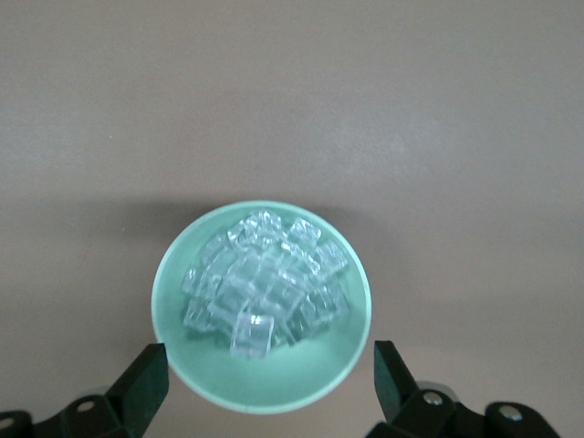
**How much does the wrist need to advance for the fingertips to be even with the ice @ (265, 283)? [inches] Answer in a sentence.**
The ice @ (265, 283) lies ahead of the gripper tips, along the gripper axis, by 3 in.

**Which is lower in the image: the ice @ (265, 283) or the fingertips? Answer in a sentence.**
In the image, the fingertips appear lower than the ice @ (265, 283).

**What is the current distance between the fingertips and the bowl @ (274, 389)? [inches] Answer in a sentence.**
From the fingertips, the distance to the bowl @ (274, 389) comes to 3 in.

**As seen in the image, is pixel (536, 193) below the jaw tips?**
No.

